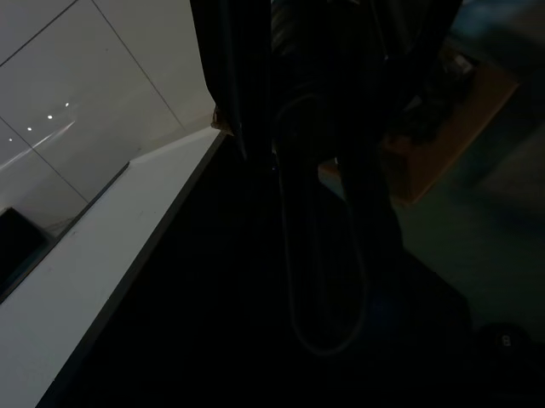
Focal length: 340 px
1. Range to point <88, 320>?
approx. 0.395 meters
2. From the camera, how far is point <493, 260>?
approx. 0.872 meters
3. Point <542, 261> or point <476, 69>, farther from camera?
point <542, 261>
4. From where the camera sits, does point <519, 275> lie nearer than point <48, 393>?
nope
